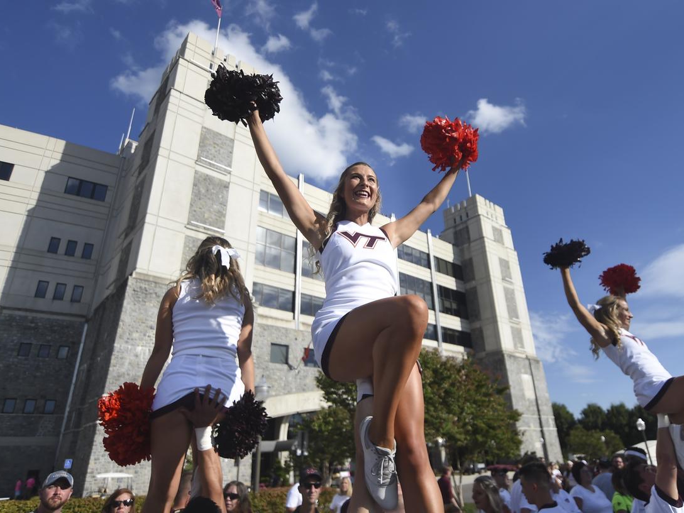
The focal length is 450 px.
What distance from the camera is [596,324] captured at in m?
4.39

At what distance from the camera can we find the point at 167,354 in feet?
10.5

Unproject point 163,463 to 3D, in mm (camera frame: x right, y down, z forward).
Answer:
(-1067, 1235, 2703)

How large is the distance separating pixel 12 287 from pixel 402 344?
96.1ft

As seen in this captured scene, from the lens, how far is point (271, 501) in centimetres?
1496

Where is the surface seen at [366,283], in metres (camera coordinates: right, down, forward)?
(0.14, 0.15, 2.58)

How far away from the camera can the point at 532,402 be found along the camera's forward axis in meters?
36.5

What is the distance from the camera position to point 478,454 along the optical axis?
22703 millimetres

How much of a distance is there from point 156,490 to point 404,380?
1.71m

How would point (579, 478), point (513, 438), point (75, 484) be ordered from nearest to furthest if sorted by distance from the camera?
point (579, 478), point (75, 484), point (513, 438)

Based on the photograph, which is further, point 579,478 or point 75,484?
point 75,484

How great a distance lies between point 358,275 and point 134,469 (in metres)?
19.8

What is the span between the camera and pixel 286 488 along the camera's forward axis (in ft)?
60.8

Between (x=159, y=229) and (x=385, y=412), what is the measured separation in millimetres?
22401

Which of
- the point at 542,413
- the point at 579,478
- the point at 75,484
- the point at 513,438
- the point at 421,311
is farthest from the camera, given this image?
the point at 542,413

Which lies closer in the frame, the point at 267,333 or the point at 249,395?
the point at 249,395

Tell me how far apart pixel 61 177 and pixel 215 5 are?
14611 mm

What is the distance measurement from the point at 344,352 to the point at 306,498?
16.1 feet

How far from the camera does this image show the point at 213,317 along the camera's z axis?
3.28 meters

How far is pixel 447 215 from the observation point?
46.1 meters

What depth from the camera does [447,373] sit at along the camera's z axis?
20.9 metres

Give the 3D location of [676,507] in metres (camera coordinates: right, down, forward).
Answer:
(2.80, 2.09, 3.70)

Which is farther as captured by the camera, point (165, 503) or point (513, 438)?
point (513, 438)
